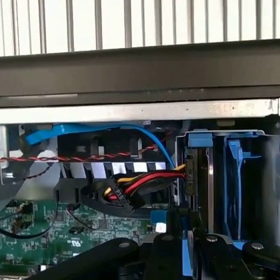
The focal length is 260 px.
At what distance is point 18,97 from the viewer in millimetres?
187

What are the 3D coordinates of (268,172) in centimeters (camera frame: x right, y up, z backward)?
(10.1, -2.5, -19.7)

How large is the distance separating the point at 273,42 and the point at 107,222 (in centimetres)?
27.7

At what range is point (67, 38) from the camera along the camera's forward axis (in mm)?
365

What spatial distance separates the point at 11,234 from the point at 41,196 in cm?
5.7

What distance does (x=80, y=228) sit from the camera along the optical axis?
0.343 metres

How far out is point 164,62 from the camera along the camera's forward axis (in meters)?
0.162

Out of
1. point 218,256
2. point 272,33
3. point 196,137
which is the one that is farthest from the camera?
point 272,33

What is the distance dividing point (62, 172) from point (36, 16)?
0.238 meters

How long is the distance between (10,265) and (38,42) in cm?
31.1

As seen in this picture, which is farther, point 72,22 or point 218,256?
point 72,22

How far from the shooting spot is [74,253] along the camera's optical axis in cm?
35.1

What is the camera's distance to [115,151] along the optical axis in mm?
241

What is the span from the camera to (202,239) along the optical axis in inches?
4.29

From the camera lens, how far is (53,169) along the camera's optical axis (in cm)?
36.7

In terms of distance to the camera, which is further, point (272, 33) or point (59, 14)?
point (59, 14)

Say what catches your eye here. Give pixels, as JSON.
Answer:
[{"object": "disk", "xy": [185, 251]}]

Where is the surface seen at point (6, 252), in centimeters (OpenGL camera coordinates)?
(-18.4, -15.6, -37.3)
